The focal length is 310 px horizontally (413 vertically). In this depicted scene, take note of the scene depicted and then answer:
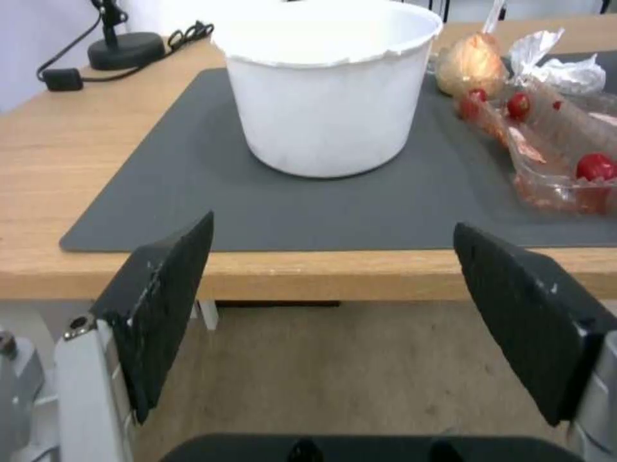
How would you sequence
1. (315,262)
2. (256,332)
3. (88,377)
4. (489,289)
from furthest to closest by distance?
(256,332) → (315,262) → (489,289) → (88,377)

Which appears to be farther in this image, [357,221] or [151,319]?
[357,221]

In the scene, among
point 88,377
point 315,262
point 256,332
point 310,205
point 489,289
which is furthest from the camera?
point 256,332

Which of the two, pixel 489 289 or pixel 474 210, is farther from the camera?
pixel 474 210

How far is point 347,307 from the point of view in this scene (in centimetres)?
122.3

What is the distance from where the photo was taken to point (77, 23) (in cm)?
77.2

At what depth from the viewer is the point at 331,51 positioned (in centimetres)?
41.3

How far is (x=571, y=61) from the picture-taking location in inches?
19.31

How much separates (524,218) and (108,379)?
28.6 centimetres

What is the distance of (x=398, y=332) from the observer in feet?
3.70

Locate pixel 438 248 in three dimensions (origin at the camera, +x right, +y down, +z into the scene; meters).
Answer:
(0.100, 0.009, 0.238)

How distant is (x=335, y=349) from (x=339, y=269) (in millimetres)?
913

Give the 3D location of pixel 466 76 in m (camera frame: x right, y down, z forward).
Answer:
(0.202, -0.149, 0.394)

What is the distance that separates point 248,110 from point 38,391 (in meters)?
0.25

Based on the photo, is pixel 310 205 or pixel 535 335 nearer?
pixel 535 335

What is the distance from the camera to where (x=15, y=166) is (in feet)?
1.17

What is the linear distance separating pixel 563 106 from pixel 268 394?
926mm

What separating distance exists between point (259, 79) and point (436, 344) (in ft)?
3.40

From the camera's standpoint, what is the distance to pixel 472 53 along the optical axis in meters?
0.39

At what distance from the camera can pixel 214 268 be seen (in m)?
0.24

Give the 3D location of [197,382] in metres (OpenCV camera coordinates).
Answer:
(-0.374, 0.380, 1.050)

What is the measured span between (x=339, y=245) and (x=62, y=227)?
246 mm

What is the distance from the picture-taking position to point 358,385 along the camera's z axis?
1.00 m
